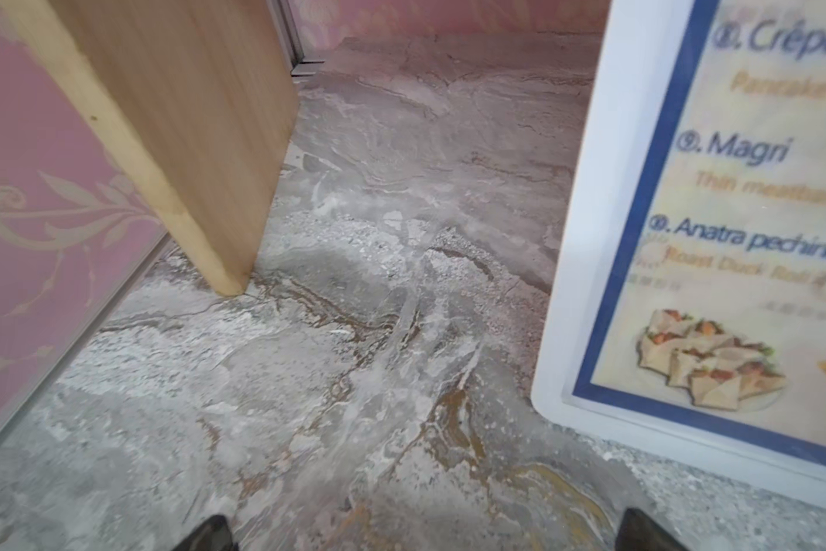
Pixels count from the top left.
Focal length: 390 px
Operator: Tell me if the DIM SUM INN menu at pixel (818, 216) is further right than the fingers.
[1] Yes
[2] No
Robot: 1
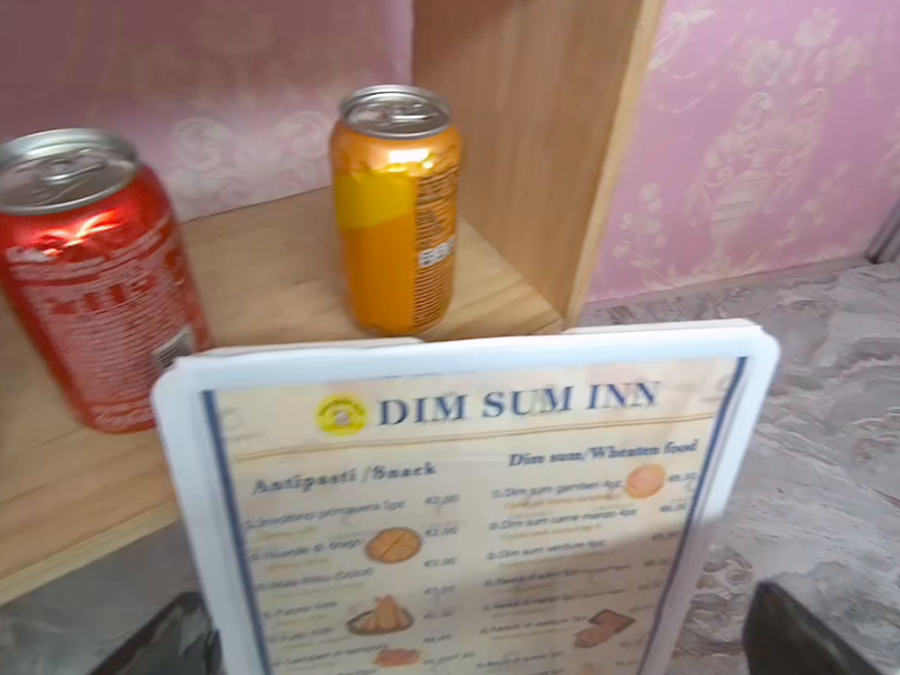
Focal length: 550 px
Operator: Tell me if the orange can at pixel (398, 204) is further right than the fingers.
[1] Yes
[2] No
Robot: 2
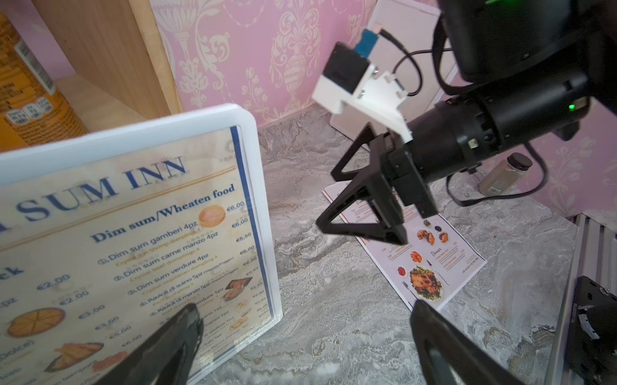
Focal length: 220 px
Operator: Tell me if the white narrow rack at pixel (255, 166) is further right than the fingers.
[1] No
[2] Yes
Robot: 1
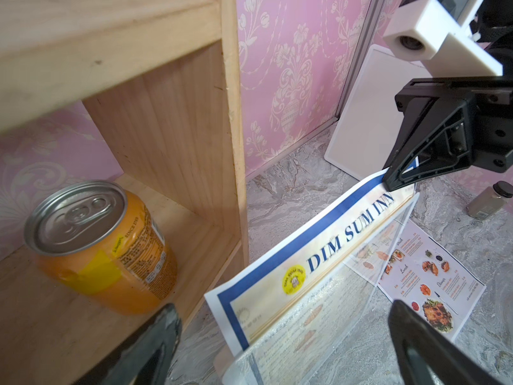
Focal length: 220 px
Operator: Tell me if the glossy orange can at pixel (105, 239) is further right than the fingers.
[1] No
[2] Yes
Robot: 1
